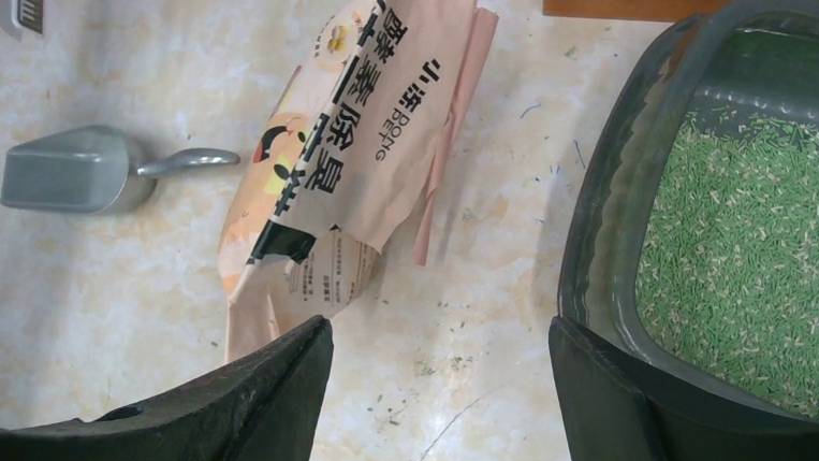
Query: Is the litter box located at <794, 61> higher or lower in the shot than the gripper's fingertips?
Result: Higher
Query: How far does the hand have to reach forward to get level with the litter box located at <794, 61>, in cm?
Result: About 22 cm
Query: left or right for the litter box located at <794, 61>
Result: Right
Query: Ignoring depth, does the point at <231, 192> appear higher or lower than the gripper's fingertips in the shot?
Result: Higher
